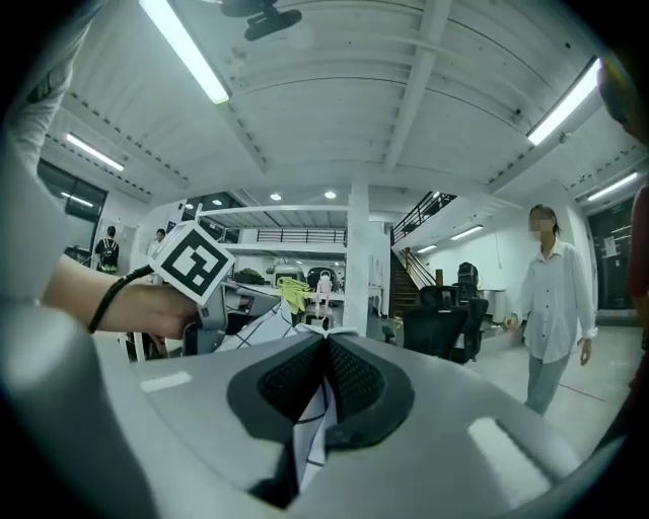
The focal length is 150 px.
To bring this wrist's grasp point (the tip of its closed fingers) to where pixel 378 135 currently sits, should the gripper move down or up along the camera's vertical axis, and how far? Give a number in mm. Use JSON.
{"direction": "up", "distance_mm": 1514}

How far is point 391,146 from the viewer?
1.53 metres

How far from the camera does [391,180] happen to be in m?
1.94

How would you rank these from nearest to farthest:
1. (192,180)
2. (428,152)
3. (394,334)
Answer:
(394,334), (428,152), (192,180)

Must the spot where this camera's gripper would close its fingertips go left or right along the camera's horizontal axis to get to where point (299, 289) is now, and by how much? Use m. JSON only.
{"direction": "left", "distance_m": 0.243}

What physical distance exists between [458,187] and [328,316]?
2.68 meters

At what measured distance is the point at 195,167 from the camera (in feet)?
6.43

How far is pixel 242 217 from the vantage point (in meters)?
1.73

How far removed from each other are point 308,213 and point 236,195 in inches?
267.02

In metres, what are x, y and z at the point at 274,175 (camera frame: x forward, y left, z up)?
(2.128, 0.823, 1.269)

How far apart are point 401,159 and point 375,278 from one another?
285.2 centimetres

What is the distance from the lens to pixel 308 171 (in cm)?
208.0

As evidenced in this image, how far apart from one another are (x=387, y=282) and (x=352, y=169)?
264.0 cm

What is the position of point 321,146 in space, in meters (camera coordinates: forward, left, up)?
(1.753, 0.076, 1.467)

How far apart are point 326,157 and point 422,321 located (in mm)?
2235

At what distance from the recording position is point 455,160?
60.51 inches

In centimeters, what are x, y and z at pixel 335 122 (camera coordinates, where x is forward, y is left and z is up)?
(137.4, -8.2, 151.3)

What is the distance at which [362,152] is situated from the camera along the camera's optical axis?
179.9 centimetres

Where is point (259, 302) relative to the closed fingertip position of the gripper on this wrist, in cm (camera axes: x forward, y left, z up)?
(9.1, 8.8, -0.9)

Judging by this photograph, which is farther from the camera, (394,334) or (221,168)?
(221,168)

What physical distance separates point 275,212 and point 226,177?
166.3 centimetres

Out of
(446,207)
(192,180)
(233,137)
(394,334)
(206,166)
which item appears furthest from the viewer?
(446,207)

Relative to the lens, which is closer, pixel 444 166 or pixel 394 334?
pixel 394 334

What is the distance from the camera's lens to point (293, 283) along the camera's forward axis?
1384mm

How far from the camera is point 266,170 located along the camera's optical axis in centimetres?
214.1

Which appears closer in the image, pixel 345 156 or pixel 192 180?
pixel 345 156

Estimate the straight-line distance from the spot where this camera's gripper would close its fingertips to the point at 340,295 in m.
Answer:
1.27
